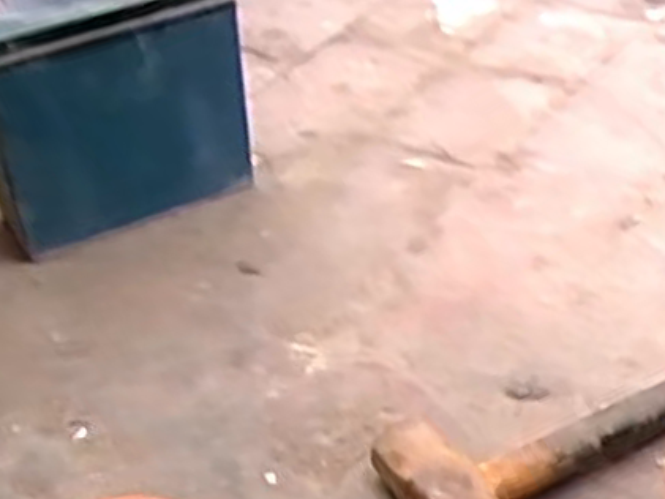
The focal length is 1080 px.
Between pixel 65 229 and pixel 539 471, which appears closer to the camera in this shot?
pixel 539 471

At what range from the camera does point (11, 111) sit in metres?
0.709

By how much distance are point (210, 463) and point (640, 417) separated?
0.242 m

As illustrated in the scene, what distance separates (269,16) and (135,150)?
0.336 metres

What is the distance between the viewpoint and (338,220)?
0.795 m

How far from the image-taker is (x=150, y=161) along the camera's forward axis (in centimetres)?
77.6

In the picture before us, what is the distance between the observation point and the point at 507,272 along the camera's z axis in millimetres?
728

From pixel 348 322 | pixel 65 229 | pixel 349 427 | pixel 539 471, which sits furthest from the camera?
pixel 65 229

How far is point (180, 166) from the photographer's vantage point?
31.08 inches

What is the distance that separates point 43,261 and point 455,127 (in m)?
0.340

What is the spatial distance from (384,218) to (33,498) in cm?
31.6

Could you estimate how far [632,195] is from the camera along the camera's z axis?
2.558 ft

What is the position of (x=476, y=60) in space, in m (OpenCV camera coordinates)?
(0.130, -0.171, 0.981)

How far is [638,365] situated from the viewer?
2.152 ft

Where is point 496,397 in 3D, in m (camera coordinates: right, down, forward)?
(0.098, 0.088, 0.642)

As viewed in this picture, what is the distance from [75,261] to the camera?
30.39 inches

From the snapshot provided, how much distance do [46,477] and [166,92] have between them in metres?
0.280

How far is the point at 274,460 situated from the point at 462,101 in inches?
16.30

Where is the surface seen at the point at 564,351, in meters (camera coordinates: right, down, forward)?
(0.144, 0.063, 0.667)

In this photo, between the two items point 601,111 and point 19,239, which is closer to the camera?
point 19,239

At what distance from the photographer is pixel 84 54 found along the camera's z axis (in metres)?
0.711

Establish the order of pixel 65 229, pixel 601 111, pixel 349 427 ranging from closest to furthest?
pixel 349 427
pixel 65 229
pixel 601 111

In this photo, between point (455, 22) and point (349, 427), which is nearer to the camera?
point (349, 427)
